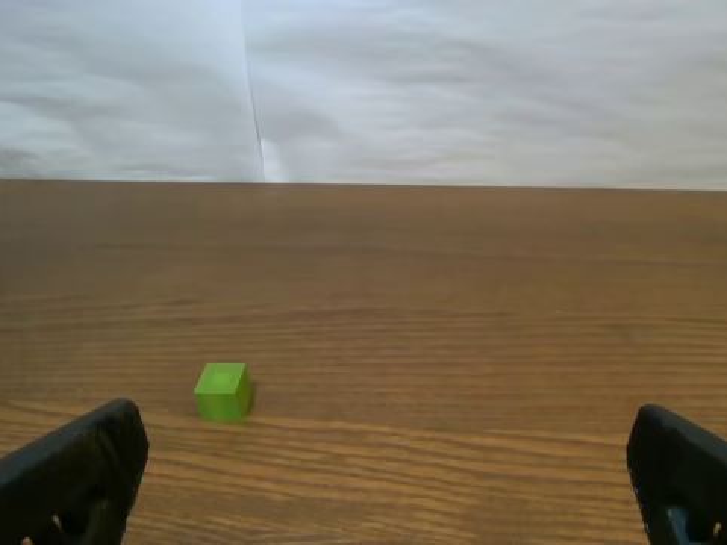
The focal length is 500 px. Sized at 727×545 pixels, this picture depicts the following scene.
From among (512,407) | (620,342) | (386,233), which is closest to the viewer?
(512,407)

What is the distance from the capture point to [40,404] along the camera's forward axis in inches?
13.48

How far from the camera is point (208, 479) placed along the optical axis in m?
0.285

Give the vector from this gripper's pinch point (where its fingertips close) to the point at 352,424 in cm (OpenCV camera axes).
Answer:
(-1.1, 6.4, 21.3)

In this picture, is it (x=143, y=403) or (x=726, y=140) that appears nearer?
(x=143, y=403)

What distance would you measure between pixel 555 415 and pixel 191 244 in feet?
1.294

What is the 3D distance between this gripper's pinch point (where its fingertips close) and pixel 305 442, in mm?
220

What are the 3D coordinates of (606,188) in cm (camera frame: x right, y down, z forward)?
(30.0, -10.4, 59.8)

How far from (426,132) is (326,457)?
0.430 metres

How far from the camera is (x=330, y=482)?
0.278m

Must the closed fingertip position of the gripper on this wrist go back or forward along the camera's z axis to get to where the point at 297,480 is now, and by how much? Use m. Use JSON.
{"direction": "forward", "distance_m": 0.182}

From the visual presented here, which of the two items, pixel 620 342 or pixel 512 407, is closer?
pixel 512 407

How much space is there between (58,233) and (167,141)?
0.593 ft

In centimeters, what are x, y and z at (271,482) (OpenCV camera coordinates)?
(-5.2, 11.9, 28.1)

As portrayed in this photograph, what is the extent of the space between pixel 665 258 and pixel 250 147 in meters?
0.495

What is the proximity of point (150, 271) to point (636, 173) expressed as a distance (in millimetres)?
559

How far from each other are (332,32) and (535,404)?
17.93 inches

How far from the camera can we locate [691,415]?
30.1 centimetres

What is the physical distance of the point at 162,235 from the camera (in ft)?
1.807

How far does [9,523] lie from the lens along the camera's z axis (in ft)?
0.218

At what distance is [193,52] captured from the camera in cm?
59.5

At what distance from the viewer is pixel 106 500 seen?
0.291 feet

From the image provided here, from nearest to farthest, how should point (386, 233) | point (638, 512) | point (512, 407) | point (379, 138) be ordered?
point (638, 512) → point (512, 407) → point (386, 233) → point (379, 138)

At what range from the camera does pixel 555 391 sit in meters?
0.325

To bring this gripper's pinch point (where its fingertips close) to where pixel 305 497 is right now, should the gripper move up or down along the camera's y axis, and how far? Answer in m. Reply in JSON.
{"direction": "down", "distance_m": 0.092}

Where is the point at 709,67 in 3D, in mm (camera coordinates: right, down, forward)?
(372, -221, 516)

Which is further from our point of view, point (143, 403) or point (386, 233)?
point (386, 233)
